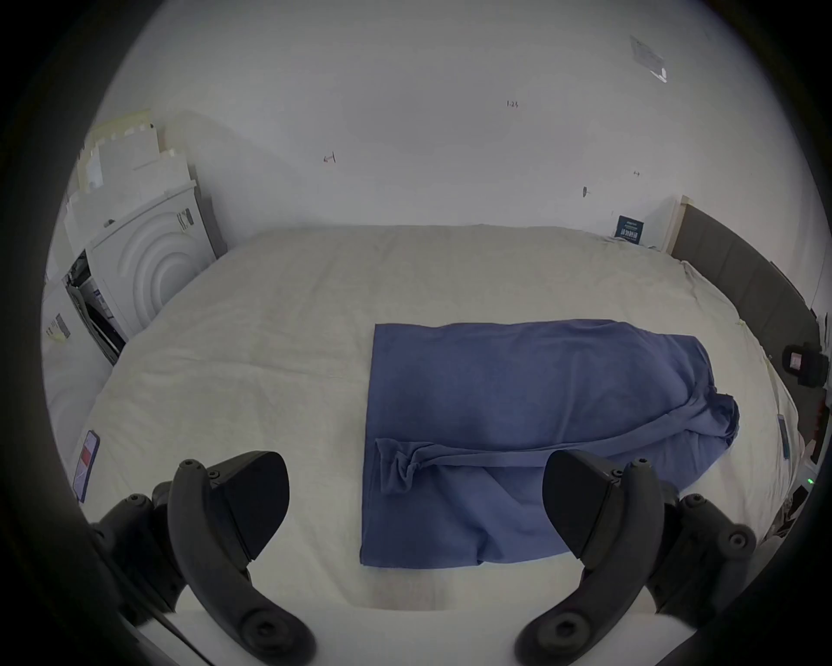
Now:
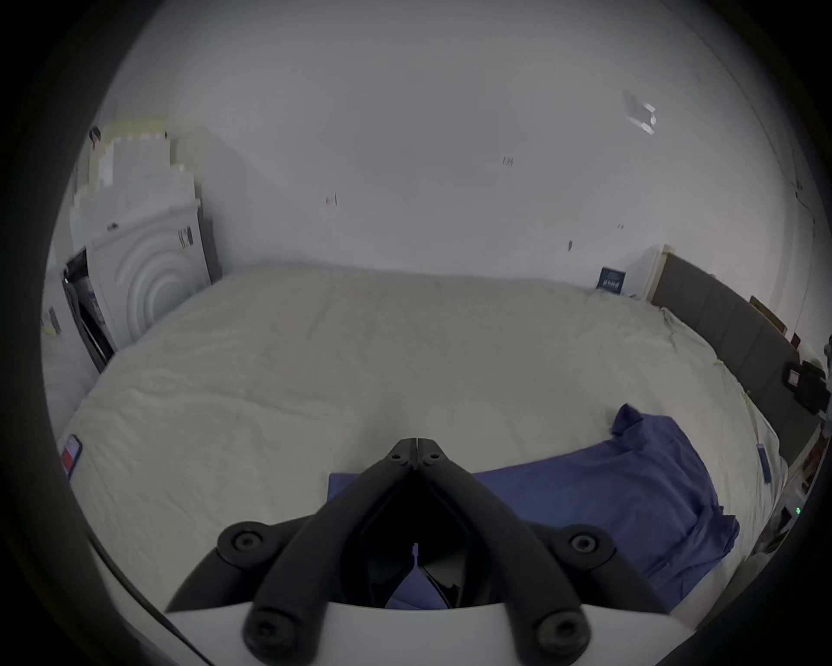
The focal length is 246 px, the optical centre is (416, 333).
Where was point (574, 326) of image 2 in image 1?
[593, 274]
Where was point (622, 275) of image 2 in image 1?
[640, 224]
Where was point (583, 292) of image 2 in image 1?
[601, 240]
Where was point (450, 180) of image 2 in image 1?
[452, 128]
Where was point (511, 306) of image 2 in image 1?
[525, 253]
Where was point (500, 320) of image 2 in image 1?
[514, 267]
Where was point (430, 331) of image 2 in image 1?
[439, 279]
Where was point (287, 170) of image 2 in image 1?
[281, 137]
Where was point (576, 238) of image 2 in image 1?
[590, 185]
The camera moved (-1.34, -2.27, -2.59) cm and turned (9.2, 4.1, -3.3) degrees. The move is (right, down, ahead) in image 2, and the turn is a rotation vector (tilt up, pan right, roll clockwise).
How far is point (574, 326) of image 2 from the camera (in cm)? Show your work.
Match in image 1: (593, 274)
Lens distortion: too large to triangulate
Estimated depth: about 60.4 cm
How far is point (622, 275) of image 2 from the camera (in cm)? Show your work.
Match in image 1: (640, 224)
Lens distortion: too large to triangulate
Estimated depth: about 91.7 cm
